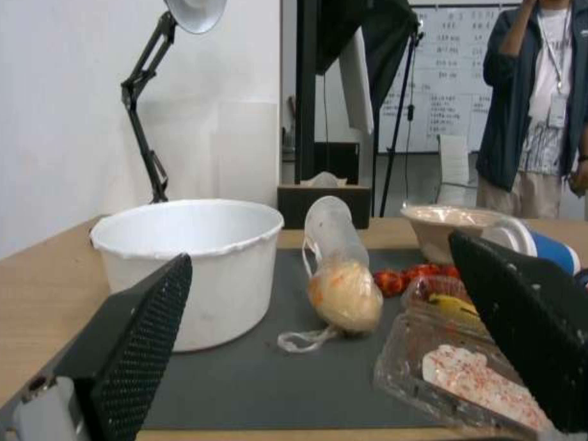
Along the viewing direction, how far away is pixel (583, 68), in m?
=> 1.35 m
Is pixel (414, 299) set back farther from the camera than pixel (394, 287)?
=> nope
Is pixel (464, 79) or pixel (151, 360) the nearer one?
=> pixel (151, 360)
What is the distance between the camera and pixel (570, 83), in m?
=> 1.37 m
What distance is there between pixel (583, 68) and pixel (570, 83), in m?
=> 0.06 m
